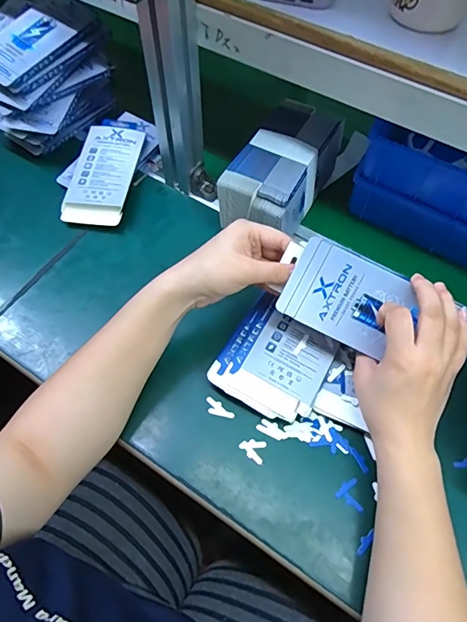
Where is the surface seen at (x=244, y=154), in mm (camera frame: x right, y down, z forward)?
(13, -179, 495)

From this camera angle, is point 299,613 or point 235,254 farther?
point 299,613

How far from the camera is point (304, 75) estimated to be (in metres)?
0.40

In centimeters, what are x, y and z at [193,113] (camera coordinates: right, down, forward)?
(-4.6, -22.8, 50.2)

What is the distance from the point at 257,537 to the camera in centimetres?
39.1

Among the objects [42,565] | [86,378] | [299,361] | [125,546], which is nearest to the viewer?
[42,565]

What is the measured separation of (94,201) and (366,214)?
0.34 m

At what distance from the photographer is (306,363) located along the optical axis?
442 millimetres

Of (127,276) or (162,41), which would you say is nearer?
(162,41)

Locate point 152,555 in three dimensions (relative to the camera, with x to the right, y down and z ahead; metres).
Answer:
(-0.093, 0.283, 0.502)

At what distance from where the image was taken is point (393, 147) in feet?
1.56

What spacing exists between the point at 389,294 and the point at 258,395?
0.16 metres

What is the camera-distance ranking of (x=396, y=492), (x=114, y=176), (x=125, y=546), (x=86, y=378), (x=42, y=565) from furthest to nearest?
(x=114, y=176), (x=125, y=546), (x=86, y=378), (x=396, y=492), (x=42, y=565)

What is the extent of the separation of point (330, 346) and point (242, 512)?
181 mm

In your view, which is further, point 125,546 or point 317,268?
point 125,546

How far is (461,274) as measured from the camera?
56.5cm

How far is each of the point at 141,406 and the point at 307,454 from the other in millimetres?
175

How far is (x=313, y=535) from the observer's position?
390 mm

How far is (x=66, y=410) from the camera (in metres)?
0.39

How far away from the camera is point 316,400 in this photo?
440mm

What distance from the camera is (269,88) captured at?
0.72m

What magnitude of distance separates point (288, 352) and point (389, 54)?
0.28 metres

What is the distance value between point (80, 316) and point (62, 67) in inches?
12.76
